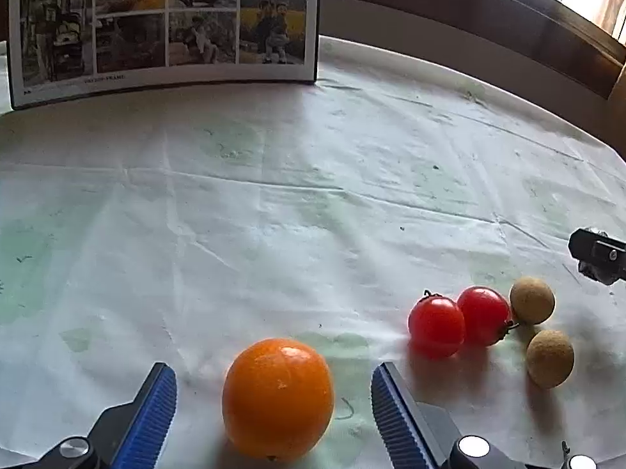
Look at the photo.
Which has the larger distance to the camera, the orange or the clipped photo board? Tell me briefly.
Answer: That's the clipped photo board.
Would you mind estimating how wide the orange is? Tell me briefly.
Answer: It measures about 0.035 metres.
